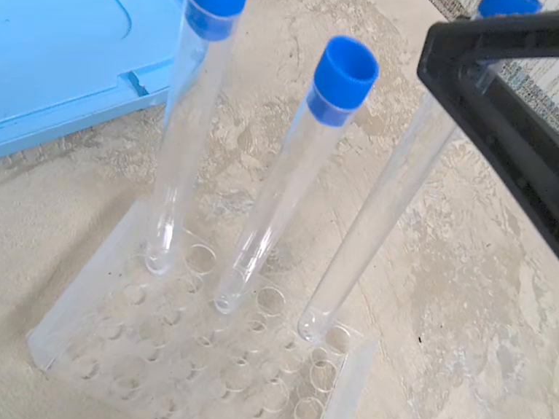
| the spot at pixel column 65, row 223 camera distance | 27 cm |
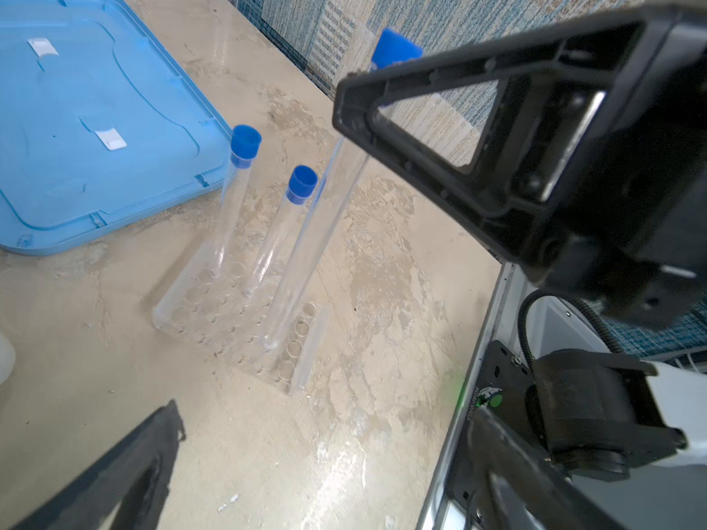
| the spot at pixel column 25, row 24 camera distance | 29 cm |
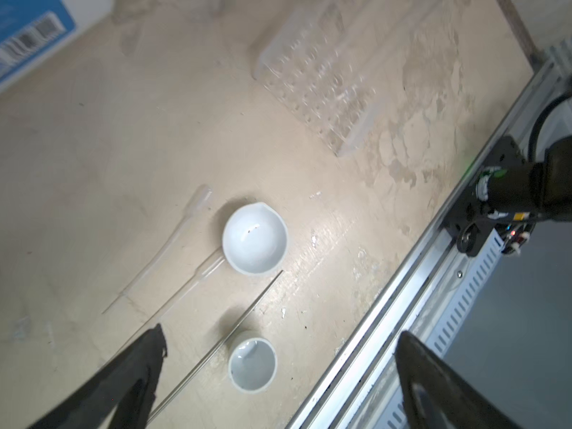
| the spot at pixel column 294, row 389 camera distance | 27 cm |
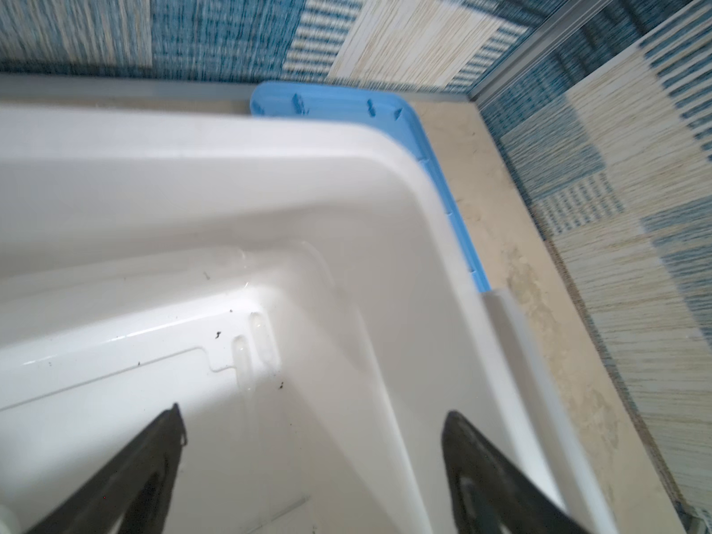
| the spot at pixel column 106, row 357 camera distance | 17 cm |
